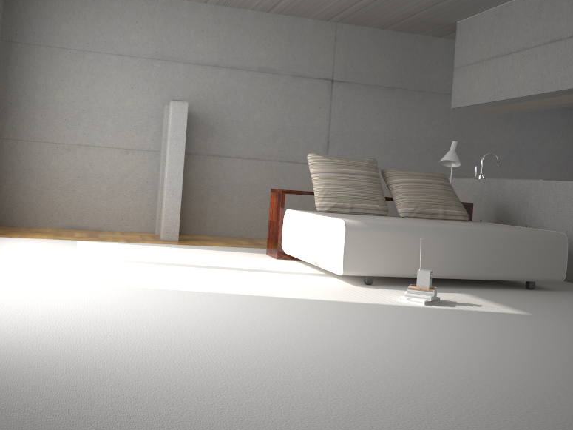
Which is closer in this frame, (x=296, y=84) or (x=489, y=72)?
(x=489, y=72)

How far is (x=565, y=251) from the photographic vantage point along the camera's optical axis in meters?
5.84

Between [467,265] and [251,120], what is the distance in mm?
4345

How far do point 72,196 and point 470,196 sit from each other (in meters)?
5.10

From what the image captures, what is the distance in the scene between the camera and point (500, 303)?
4983 mm

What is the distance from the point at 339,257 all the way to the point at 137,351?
261cm

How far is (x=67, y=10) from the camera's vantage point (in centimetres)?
818

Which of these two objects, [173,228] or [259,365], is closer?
[259,365]

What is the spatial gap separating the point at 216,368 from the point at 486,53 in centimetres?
672

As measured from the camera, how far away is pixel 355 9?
8556 mm

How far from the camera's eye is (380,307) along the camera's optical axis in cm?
440

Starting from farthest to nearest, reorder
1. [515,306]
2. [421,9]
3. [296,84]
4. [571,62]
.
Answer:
[296,84]
[421,9]
[571,62]
[515,306]

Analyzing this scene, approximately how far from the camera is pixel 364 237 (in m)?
5.25

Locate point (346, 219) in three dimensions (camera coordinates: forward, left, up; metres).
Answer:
(5.40, -0.49, -0.03)

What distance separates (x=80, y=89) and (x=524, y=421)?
7.27m

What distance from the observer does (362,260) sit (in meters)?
5.26

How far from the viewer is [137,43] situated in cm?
846

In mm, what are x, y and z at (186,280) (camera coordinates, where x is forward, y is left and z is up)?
(4923, 751, -487)

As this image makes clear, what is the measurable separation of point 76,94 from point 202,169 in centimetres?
191

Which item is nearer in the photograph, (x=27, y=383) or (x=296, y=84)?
(x=27, y=383)

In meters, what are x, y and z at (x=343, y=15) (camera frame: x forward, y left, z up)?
(8.85, -0.78, 2.74)

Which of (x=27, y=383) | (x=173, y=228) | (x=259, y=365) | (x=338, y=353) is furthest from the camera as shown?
(x=173, y=228)

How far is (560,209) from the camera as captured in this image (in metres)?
6.85
